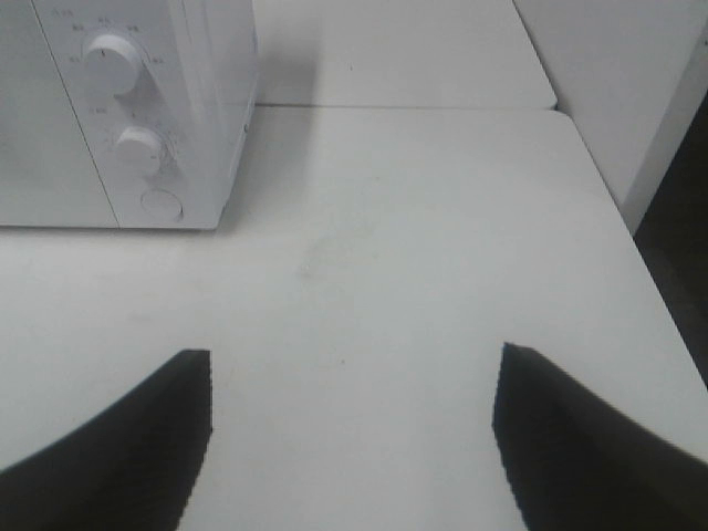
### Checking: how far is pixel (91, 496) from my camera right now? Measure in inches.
Maybe 2.6 in.

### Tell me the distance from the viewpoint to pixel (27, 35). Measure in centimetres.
That's 39.6 cm.

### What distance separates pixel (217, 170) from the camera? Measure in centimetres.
It's about 51.3 cm away.

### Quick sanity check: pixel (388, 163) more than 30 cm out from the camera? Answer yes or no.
yes

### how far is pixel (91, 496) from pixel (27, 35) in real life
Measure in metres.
Looks like 0.425 m.

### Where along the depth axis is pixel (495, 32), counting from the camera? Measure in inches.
It's roughly 33.7 in from the lens.

